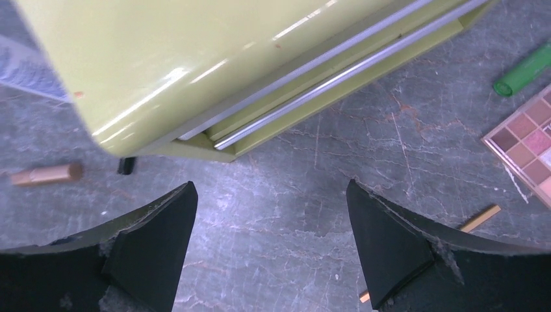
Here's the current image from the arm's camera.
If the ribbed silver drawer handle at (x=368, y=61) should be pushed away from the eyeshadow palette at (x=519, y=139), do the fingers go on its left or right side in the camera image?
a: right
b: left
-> a
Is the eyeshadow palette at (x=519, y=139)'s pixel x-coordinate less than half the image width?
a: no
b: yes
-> a
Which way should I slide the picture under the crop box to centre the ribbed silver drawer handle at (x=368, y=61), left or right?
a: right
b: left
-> b
